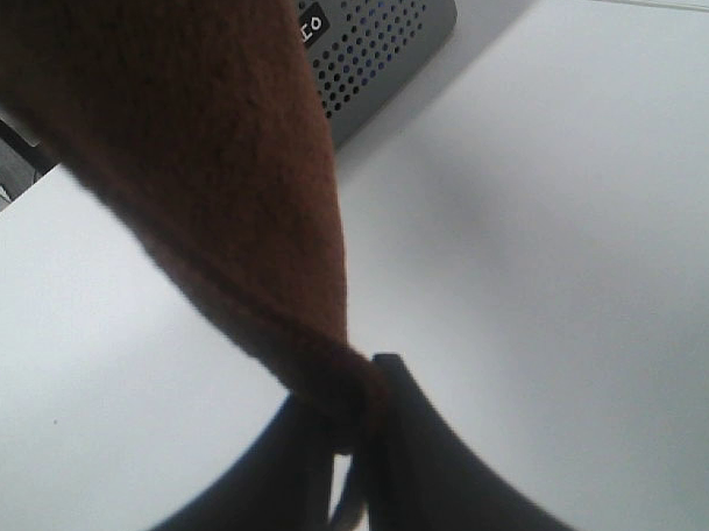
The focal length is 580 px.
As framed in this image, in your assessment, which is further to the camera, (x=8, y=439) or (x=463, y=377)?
(x=8, y=439)

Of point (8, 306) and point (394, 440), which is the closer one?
point (394, 440)

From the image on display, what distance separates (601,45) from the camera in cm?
34.1

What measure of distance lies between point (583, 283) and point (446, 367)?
7.5 cm

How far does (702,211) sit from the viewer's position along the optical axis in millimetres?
273

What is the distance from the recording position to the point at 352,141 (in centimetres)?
37.4

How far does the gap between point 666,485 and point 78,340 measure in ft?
1.083

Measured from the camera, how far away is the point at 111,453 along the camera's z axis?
323mm

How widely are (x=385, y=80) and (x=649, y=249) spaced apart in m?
0.187

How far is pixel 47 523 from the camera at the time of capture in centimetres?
31.6

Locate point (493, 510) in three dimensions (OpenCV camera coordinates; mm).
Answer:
(16, 28, 68)

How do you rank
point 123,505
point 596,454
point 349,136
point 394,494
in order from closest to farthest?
point 394,494, point 596,454, point 123,505, point 349,136

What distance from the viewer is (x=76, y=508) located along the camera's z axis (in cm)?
31.4

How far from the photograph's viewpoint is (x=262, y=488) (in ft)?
0.237

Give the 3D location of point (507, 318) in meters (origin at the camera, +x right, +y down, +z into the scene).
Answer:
(0.073, 0.025, 0.280)

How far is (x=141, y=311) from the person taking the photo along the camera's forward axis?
0.366m

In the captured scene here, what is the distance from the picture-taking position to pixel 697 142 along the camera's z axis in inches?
11.43

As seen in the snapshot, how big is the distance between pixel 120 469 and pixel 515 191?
0.258 m

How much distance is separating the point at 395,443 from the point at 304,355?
23 mm

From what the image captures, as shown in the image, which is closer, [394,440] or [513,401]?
[394,440]

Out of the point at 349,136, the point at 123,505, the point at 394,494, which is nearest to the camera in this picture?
the point at 394,494

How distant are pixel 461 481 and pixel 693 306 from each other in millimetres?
222

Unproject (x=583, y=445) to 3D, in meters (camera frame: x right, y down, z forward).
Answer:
(0.093, 0.073, 0.242)
